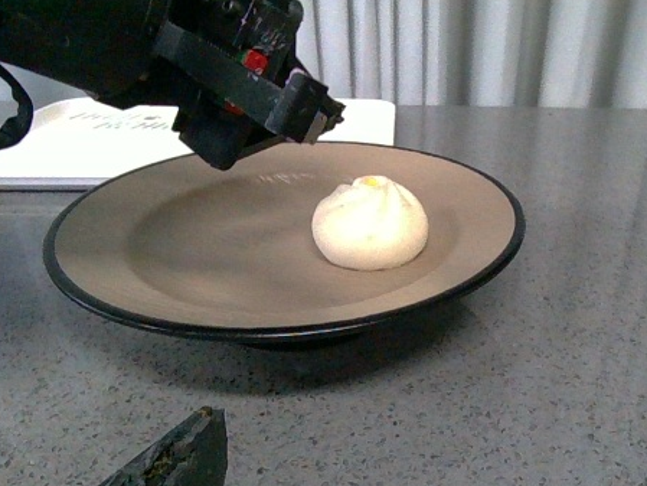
1. Please report the left/right offset of the off-white bun from the gripper. Answer in a sentence.
The lateral move that lines the hand up with the off-white bun is 0.9 inches left.
2. Which direction, left or right, aligns the end effector with the plate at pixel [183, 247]? Answer in a sentence.
Relative to the gripper, the plate is on the left.
3. The off-white bun is how far from the camera? Answer in a sentence.
Looking through the camera, the off-white bun is about 10.5 inches away.
